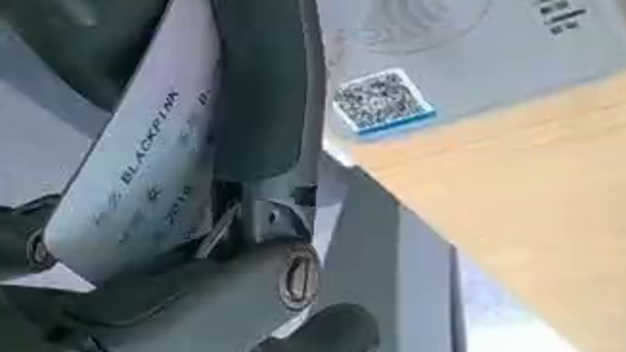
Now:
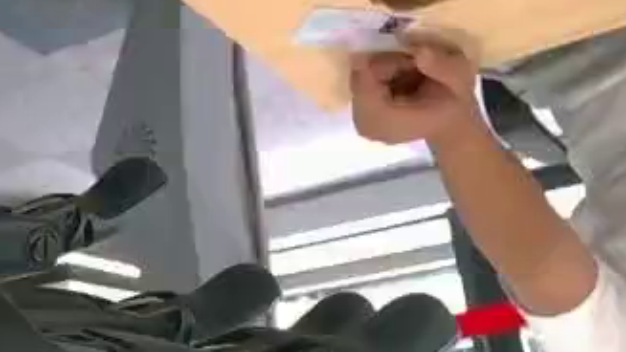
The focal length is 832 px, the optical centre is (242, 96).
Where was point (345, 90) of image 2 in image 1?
out of view
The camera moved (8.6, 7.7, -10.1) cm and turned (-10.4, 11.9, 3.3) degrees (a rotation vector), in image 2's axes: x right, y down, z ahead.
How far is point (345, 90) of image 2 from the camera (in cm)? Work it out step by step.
Match in image 1: out of view, so can't triangulate
Depth: about 70.2 cm
